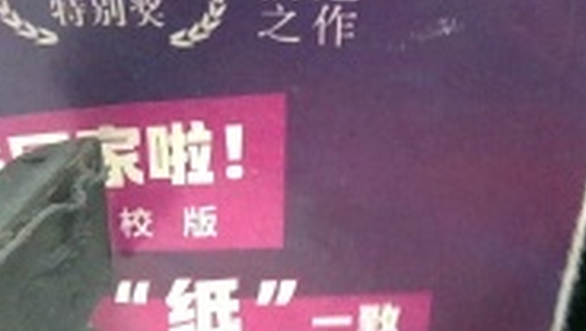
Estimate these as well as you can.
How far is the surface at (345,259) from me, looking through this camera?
138 mm

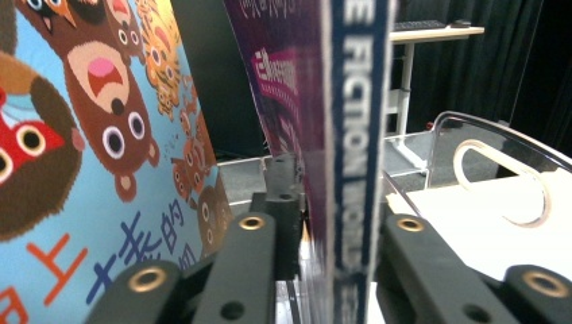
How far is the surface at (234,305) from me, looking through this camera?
51 mm

